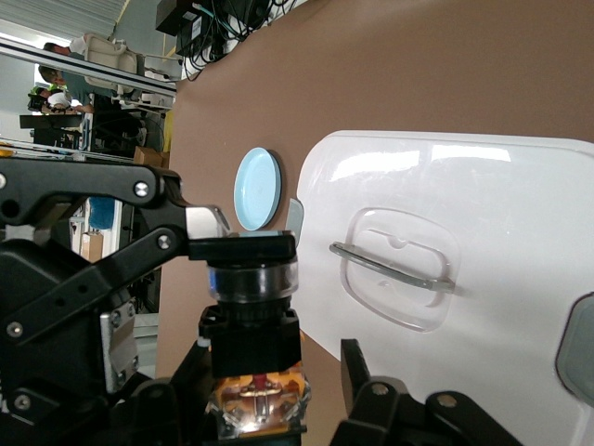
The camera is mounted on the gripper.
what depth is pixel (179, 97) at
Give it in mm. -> About 1314mm.
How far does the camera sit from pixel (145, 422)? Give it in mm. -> I'd estimate 96mm.
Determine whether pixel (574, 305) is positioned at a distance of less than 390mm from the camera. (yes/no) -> Yes.
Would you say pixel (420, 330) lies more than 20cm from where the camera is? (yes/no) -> Yes.
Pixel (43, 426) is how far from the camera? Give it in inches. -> About 3.8in.
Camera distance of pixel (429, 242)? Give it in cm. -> Somewhere near 29.5cm.
